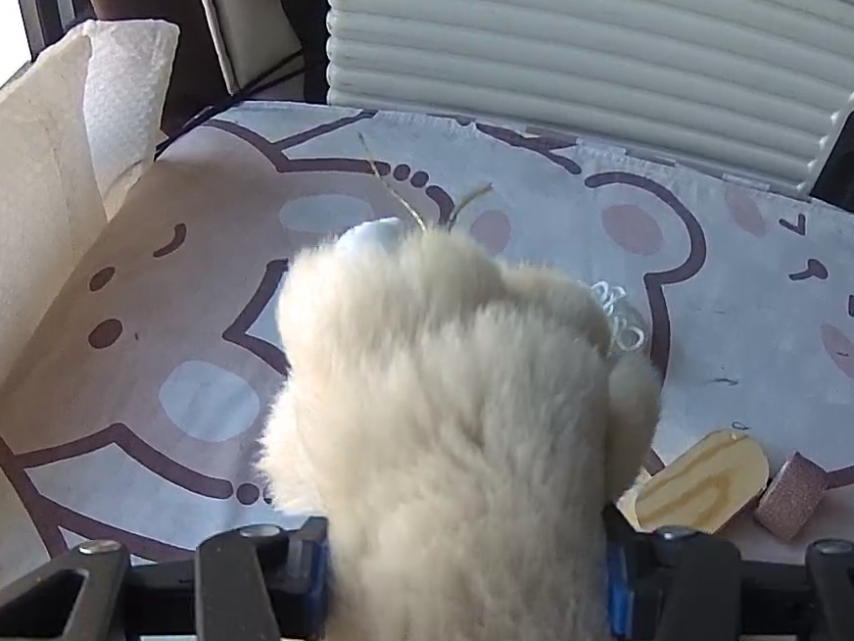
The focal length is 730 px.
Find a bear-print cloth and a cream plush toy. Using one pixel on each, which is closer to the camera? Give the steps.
Bear-print cloth: at (831, 333), depth ≈ 47.5 cm
Cream plush toy: at (456, 418), depth ≈ 11.0 cm
Depths: 11.0 < 47.5
Closer to the camera: cream plush toy
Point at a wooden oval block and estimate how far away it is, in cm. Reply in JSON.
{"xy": [723, 470], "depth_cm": 37.0}
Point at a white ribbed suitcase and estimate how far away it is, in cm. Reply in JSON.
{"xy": [652, 15], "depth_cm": 48.2}
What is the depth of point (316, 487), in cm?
11.3
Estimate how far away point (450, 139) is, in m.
0.55
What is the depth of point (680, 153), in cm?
56.8
